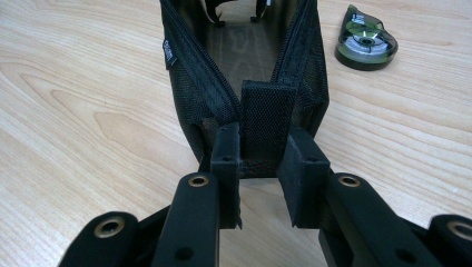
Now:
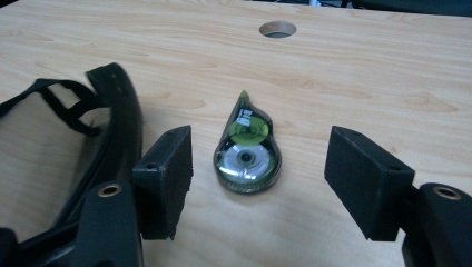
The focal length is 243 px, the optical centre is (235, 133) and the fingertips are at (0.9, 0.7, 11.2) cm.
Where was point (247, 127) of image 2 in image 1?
[362, 25]
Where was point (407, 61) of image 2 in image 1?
out of view
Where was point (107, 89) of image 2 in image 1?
out of view
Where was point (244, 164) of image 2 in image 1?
[366, 44]
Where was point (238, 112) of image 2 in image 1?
[352, 16]
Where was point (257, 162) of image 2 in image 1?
[378, 44]
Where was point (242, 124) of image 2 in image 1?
[357, 22]
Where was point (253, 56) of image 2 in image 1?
out of view
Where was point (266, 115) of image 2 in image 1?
[376, 18]
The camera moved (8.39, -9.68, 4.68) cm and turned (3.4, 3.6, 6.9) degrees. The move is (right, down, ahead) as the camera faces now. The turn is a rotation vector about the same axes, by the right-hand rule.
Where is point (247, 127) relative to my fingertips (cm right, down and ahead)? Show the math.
Same point in image 1: (362, 25)
Lens distortion: small
Without the rotation = (362, 25) rotated by (-3.4, -3.6, -6.9) degrees = (328, 32)
Disparity in y = 32 - 127 = -95 px
Pixels from centre = 32 - 133 = -101 px
Depth = (focal length · move down - pixels from centre · move ahead) / disparity = (243 · (-9.68) - (-101) · 4.68) / (-95) = (-2352.24 - (-472.68)) / (-95) = -1879.56 / (-95) = 19.8 cm
Right of the camera = (x - centre x) · depth / focal length = (247 - 235) · 19.8 / 243 = 1.0 cm
Down from the camera = (y - centre y) · depth / focal length = (127 - 133) · 19.8 / 243 = -0.5 cm
Offset = (right, down, depth) - fingertips = (1.0, -0.5, 19.8) - (0.9, 0.7, 11.2) = (0.1, -1.2, 8.6) cm
Between the fingers? no
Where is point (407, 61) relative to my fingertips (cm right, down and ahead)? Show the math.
Same point in image 1: out of view, so can't triangulate
Estimated depth ≈ 25.6 cm
Right of the camera ≈ 18.4 cm
Down from the camera ≈ -7.6 cm
Offset = (right, down, depth) - fingertips = (18.4, -7.6, 25.6) - (0.9, 0.7, 11.2) = (17.5, -8.3, 14.4) cm
Between the fingers? no
